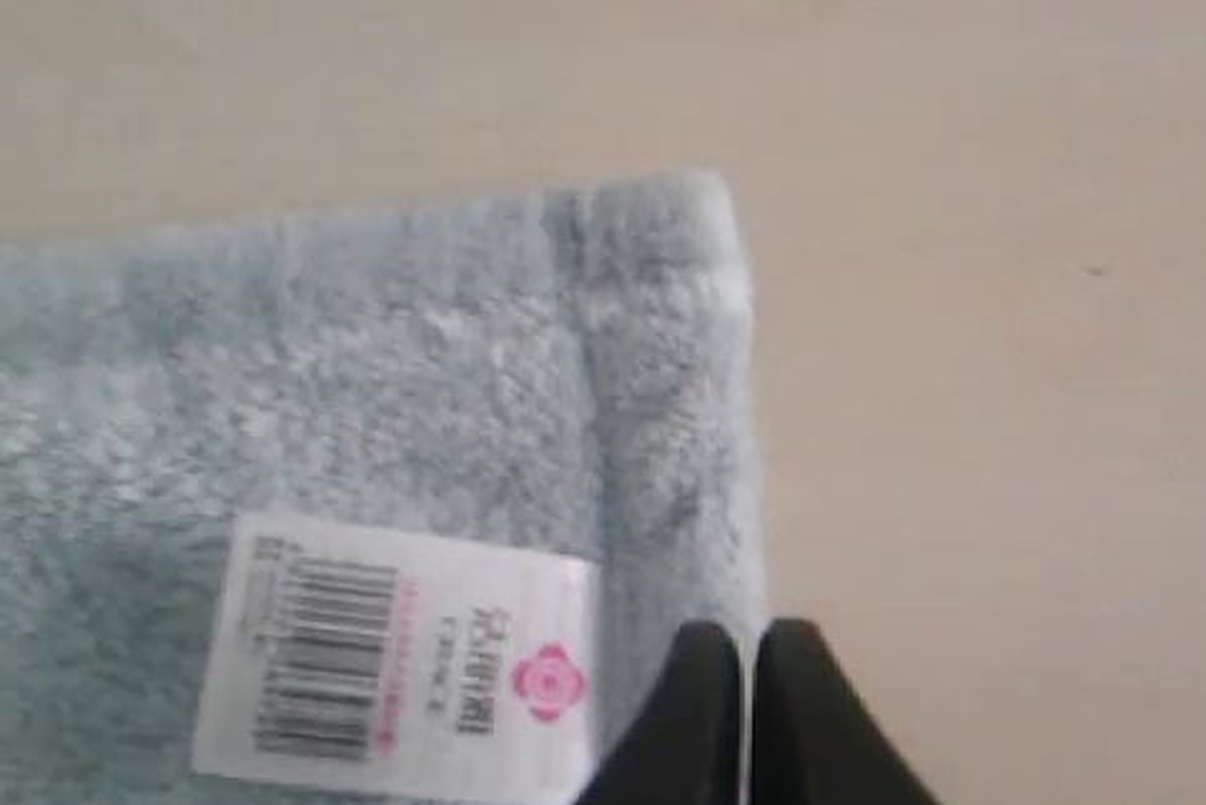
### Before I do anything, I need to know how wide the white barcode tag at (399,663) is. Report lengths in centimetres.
3.2 centimetres

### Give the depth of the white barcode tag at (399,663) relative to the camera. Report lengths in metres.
0.160 metres

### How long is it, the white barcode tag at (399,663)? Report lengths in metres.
0.050 metres

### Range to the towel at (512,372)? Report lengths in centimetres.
17.1 centimetres

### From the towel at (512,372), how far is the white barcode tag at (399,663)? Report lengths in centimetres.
4.1 centimetres

